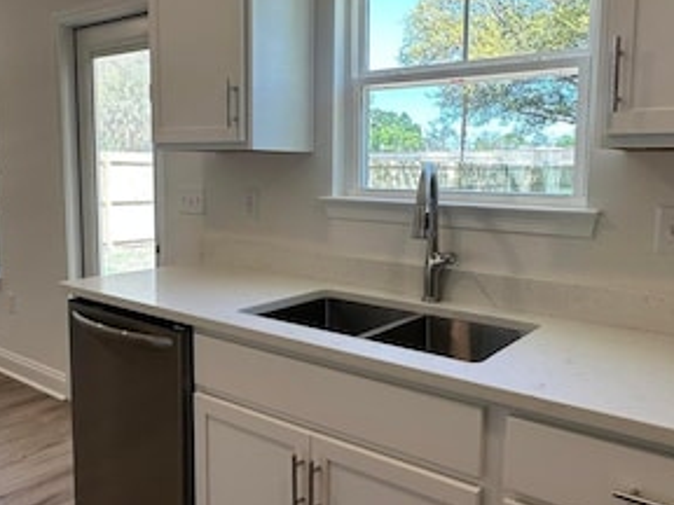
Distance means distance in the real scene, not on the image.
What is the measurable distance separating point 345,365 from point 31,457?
6.91ft

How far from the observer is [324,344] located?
4.81 feet

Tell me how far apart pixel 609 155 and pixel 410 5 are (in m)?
0.87

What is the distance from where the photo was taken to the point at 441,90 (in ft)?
6.53

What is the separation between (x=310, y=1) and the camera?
2.16 m

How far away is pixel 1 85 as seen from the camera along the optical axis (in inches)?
144

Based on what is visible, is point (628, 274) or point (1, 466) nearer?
point (628, 274)

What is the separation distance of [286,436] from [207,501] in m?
0.44

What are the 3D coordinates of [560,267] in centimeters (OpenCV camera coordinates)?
(63, 4, 171)

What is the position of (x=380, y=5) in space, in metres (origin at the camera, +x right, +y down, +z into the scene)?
(0.16, -0.86, 2.12)

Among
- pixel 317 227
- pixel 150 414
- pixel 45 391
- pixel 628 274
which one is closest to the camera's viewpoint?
pixel 628 274

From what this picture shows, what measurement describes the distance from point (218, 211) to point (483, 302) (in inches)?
49.3

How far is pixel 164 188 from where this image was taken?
2.84 meters

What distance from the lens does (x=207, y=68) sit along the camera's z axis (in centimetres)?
212

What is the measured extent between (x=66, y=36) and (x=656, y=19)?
114 inches

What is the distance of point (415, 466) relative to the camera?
1358 mm

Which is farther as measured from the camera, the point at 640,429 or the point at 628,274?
the point at 628,274

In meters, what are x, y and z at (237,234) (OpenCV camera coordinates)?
(-0.40, -0.08, 2.55)

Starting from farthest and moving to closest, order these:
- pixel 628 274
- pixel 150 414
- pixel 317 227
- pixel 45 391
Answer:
pixel 45 391 > pixel 317 227 > pixel 150 414 > pixel 628 274

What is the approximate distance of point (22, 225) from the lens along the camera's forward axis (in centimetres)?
365

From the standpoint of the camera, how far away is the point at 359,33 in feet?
7.07

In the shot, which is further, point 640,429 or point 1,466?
point 1,466

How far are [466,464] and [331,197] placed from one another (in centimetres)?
117
